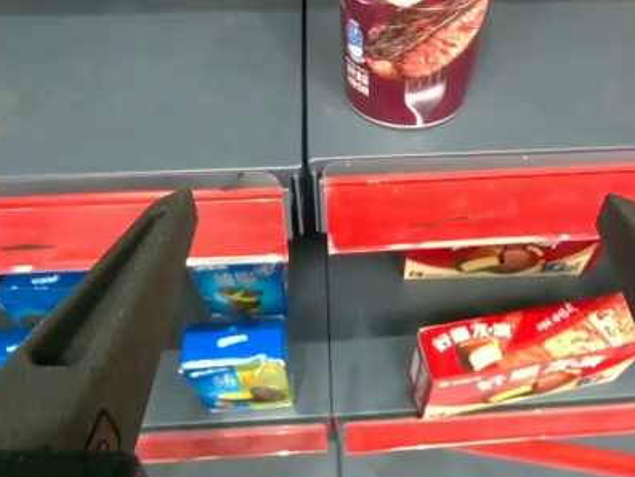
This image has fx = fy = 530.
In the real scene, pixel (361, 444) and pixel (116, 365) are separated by 20.3 inches, point to point.
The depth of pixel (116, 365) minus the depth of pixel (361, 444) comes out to -18.5 inches.
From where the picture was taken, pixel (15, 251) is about 10.2 inches away.
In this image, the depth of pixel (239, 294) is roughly 22.3 inches.
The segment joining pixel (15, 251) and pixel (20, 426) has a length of 8.5 inches.
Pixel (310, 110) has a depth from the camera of 10.4 inches.
